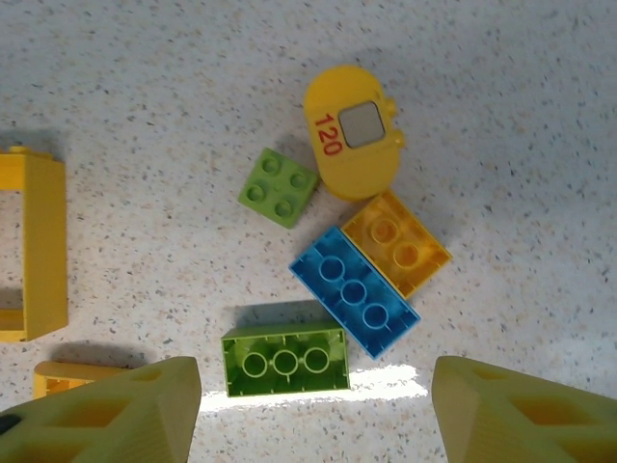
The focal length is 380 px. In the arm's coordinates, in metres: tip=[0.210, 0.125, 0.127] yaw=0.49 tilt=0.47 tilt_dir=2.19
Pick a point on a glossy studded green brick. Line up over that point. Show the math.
Glossy studded green brick: at (285, 361)
Spot straight below the gripper: (326, 305)
Offset right in the picture ≈ -0.022 m
Offset up in the picture ≈ -0.030 m
Picture right, in the arm's axes = (cos(yaw), sin(yaw)) = (cos(0.49), sin(0.49)) = (0.882, 0.471)
Picture up, in the arm's axes = (-sin(yaw), cos(yaw)) = (-0.471, 0.882)
Move = offset right * picture right + offset up * picture up = -0.022 * (0.882, 0.471) + (-0.030) * (-0.471, 0.882) = (-0.005, -0.037) m
Target = tip + move = (0.210, 0.125) + (-0.005, -0.037) = (0.205, 0.088) m
Distance to move = sqrt((-0.005)^2 + (-0.037)^2) = 0.037 m
Already lined up (within 0.02 m)? 0.037 >= 0.02, so no
